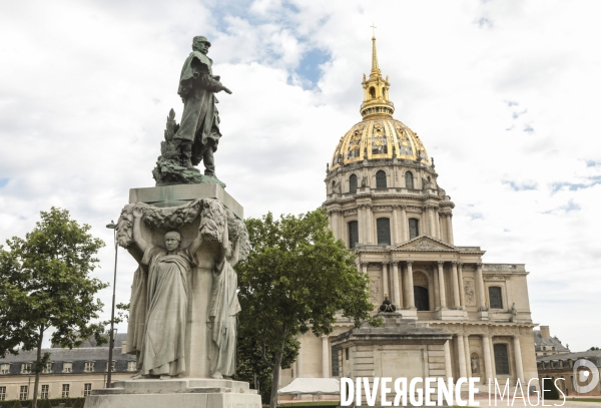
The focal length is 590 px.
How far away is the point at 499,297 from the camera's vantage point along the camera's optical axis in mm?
79312

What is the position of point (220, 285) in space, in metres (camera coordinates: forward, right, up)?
(7.38, -1.00, -1.02)

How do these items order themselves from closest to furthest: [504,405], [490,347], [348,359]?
[348,359]
[504,405]
[490,347]

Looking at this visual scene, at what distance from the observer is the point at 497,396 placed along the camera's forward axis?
62625mm

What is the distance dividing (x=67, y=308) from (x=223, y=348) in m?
25.2

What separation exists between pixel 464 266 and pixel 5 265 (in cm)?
5906

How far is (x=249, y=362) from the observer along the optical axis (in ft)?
138

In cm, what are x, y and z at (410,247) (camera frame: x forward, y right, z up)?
(7475, 1393, -547)

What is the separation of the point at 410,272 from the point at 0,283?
5289cm

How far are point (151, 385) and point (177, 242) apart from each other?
5.66 ft

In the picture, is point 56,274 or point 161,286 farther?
point 56,274

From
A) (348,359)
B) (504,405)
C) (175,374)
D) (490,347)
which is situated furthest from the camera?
(490,347)

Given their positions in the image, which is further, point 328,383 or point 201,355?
point 328,383

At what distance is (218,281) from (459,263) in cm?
7170

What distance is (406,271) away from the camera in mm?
74438

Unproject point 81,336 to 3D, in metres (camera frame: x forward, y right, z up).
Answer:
(30.59, -11.38, -6.87)

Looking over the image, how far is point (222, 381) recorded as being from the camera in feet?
22.6

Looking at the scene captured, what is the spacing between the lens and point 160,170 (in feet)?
26.3

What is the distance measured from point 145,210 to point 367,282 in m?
27.3

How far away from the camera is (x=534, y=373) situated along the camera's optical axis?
74.1 m

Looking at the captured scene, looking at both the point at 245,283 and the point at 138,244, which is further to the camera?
the point at 245,283

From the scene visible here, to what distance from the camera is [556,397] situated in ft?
229

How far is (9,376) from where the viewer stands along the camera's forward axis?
70688mm
